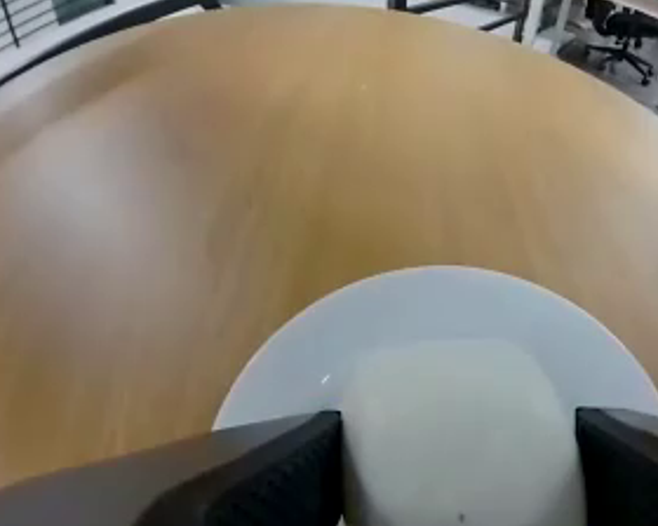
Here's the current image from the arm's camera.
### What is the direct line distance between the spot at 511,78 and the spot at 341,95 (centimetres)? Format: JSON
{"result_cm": 15.3}

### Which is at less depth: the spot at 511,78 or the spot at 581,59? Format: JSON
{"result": "spot at 511,78"}

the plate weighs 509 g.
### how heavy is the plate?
509 g

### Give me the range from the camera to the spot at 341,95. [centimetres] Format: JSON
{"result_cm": 24.9}

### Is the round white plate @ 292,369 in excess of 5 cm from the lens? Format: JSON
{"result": true}

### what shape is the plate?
round

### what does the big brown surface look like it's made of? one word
wood

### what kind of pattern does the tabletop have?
light brown wood grain

